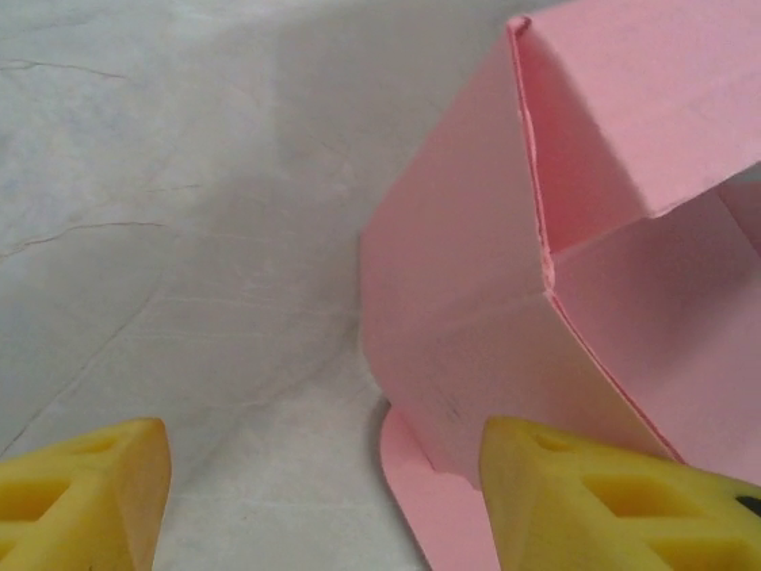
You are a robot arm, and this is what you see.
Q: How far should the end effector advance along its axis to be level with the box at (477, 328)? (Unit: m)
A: 0.012 metres
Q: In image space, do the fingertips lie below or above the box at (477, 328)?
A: below
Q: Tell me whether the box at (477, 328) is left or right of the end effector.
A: right
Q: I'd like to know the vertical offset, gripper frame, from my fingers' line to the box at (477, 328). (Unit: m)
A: up: 0.017 metres
